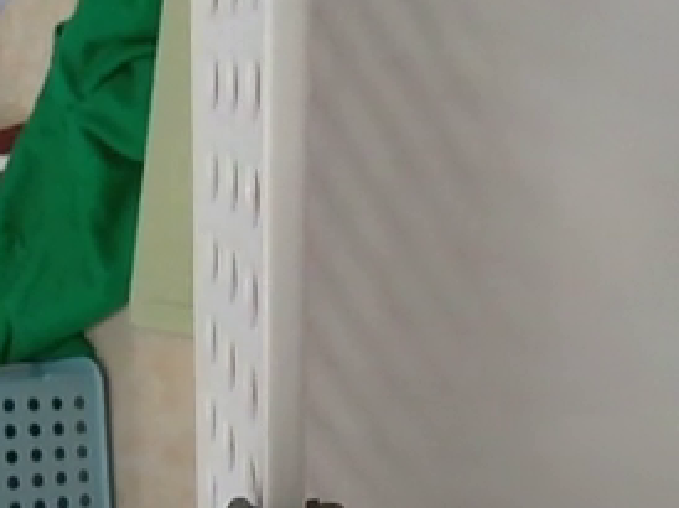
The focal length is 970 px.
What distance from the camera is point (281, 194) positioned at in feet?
0.409

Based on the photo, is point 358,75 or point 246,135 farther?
point 358,75

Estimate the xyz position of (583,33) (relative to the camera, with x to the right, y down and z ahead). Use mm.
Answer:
(49, -43, 201)

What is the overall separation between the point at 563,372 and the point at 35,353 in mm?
482

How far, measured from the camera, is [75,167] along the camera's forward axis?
540 millimetres

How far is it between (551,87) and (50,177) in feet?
1.531

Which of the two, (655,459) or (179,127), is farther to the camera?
(179,127)

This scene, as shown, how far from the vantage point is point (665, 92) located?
0.204 metres

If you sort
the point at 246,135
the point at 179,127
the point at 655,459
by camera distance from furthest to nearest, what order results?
the point at 179,127
the point at 655,459
the point at 246,135

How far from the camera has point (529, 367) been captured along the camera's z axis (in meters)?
0.201

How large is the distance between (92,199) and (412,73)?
372 mm

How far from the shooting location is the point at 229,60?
145 millimetres

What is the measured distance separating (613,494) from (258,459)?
108 mm

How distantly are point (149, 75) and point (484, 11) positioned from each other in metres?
0.345

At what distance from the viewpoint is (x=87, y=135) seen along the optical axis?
1.741ft

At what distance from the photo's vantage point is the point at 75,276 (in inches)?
23.07

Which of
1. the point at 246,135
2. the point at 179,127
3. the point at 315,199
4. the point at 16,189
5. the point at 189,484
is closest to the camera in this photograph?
the point at 246,135

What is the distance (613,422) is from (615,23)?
0.082 metres

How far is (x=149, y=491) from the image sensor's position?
0.565m

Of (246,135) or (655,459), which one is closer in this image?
(246,135)

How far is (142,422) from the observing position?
0.575 metres

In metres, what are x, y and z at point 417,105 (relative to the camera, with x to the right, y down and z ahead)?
(0.015, -0.028, 0.195)

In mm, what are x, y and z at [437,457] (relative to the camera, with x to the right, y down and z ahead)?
(20, 42, 198)
